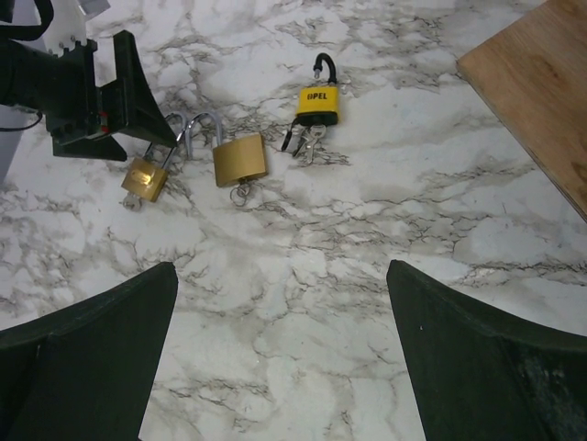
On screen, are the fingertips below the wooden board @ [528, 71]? Yes
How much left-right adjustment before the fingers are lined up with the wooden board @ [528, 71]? 23.6 cm right
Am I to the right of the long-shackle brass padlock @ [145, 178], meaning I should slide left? Yes
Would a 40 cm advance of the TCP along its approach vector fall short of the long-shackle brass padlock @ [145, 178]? No
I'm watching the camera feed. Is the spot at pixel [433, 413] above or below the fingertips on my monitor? Below
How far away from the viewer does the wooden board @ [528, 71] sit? Roughly 34.9 cm
